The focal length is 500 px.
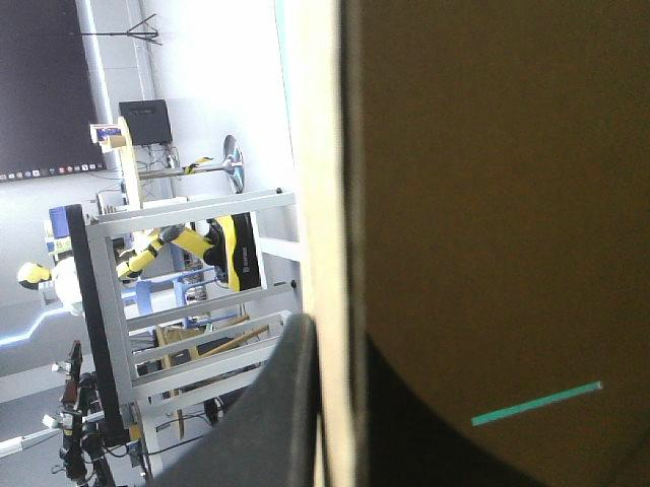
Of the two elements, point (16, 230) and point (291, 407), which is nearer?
point (291, 407)

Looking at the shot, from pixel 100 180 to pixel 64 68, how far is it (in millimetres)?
840

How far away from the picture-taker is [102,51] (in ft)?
12.472

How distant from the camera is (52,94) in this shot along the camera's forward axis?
3.675 metres

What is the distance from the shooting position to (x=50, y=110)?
12.071 ft

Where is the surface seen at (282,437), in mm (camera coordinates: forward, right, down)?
(69, -5, 30)

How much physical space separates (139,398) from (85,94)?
3.149 m

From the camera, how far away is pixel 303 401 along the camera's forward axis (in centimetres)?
8.0

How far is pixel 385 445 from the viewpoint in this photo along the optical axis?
66 mm

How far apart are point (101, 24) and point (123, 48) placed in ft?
0.699

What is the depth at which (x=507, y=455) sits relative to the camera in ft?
0.493

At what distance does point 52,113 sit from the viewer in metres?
3.684

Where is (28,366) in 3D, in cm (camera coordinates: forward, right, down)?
(373.9, -215.0, 109.5)

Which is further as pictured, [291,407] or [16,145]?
[16,145]

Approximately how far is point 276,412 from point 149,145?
3.963 m

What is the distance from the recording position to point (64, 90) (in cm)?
371.3

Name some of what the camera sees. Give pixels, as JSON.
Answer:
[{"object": "board", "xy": [488, 203]}]
